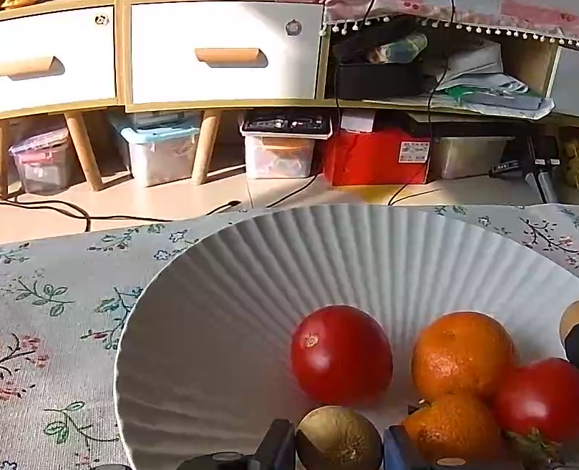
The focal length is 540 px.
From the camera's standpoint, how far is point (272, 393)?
0.617ft

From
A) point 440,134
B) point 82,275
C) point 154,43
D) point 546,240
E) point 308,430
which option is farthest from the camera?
point 440,134

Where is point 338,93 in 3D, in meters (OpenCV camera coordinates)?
(0.093, -0.283, 1.035)

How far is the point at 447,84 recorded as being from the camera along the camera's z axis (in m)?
1.069

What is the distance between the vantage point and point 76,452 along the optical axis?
0.175 m

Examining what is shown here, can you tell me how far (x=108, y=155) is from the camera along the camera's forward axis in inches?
43.76

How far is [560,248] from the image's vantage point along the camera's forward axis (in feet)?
1.047

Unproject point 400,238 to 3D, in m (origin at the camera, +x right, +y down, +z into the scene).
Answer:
(0.054, 0.001, 0.256)

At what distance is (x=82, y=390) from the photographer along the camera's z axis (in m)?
0.202

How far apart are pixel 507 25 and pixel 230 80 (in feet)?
1.923

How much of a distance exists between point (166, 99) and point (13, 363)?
33.33 inches

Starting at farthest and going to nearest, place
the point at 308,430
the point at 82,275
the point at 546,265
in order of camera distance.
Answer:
the point at 82,275 → the point at 546,265 → the point at 308,430

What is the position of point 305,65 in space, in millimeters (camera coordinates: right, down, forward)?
(27, -329, 998)

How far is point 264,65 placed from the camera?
3.229ft

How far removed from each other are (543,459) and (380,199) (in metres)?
0.969

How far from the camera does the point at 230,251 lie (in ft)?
0.743

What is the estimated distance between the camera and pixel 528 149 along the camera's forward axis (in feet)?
3.773

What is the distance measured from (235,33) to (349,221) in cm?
79.1

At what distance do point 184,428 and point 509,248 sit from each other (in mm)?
177

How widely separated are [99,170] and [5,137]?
0.225m

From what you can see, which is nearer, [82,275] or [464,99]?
[82,275]

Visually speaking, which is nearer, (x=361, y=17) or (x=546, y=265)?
(x=546, y=265)

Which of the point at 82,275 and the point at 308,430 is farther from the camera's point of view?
the point at 82,275
